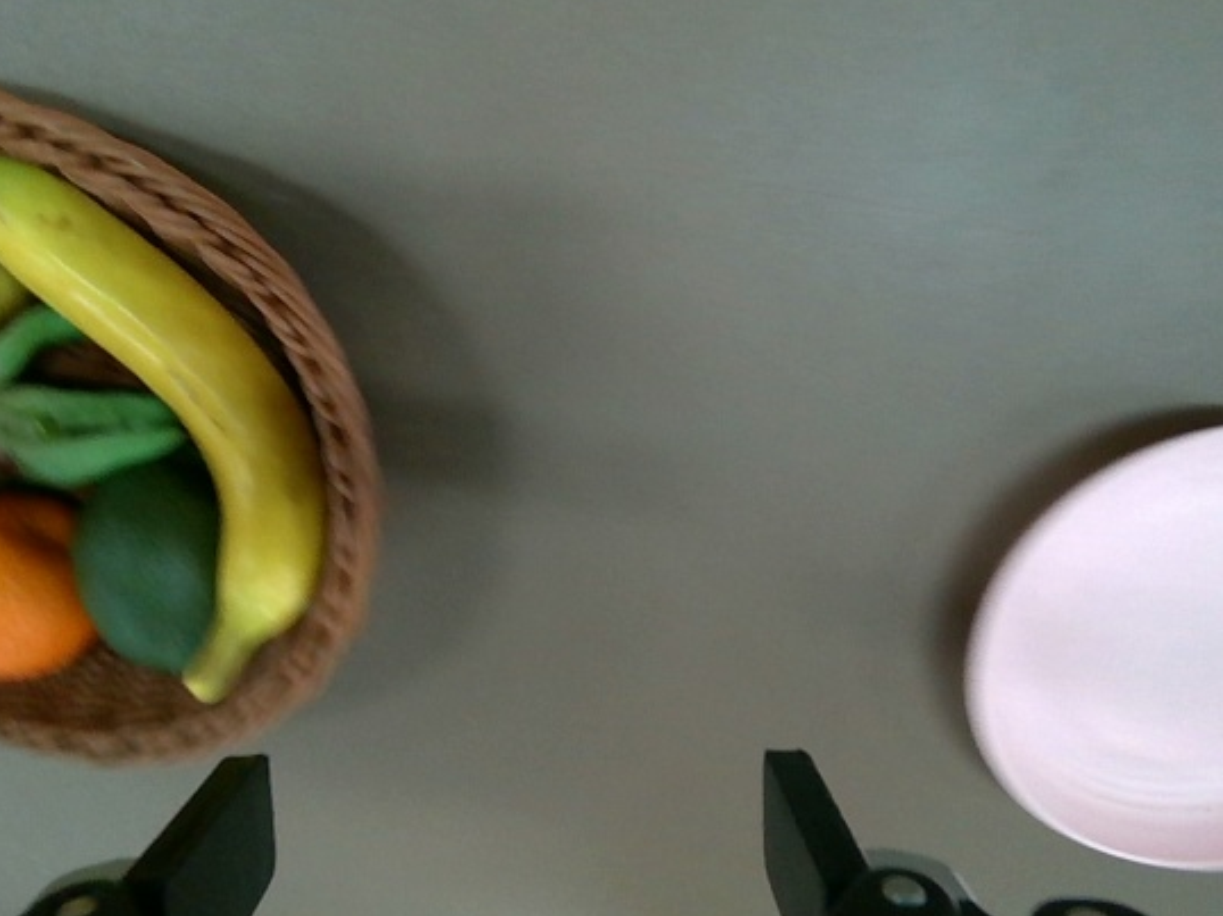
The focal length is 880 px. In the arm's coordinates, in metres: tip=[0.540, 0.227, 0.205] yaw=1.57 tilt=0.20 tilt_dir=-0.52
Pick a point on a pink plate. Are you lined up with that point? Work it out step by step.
Pink plate: at (1162, 653)
Spot straight below the gripper: (593, 455)
Gap right in the image: about 0.235 m
Gap up in the image: about -0.081 m
Image right, in the arm's axes = (cos(yaw), sin(yaw)) = (cos(1.57), sin(1.57)) = (0.001, 1.000)
Image up, in the arm's axes = (-sin(yaw), cos(yaw)) = (-1.000, 0.001)
Move = gap right * image right + gap up * image up = 0.235 * (0.001, 1.000) + (-0.081) * (-1.000, 0.001) = (0.081, 0.235) m
Goal = tip + move = (0.540, 0.227) + (0.081, 0.235) = (0.621, 0.462) m
Distance to move = sqrt(0.081^2 + 0.235^2) = 0.249 m
Lined up (within 0.02 m)? 0.249 >= 0.02, so no
